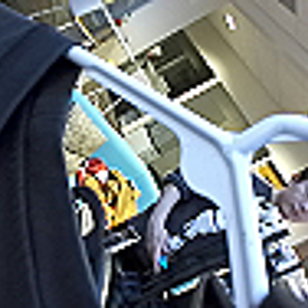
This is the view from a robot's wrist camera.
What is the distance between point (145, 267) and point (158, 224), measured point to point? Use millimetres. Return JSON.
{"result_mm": 192}
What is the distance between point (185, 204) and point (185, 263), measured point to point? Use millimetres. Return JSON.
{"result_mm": 211}
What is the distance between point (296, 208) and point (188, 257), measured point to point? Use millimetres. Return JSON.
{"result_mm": 511}
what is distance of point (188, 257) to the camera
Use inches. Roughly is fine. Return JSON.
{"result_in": 40}
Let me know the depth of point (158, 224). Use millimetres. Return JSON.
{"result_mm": 1044}
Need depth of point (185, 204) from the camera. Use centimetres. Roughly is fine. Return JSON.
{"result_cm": 110}
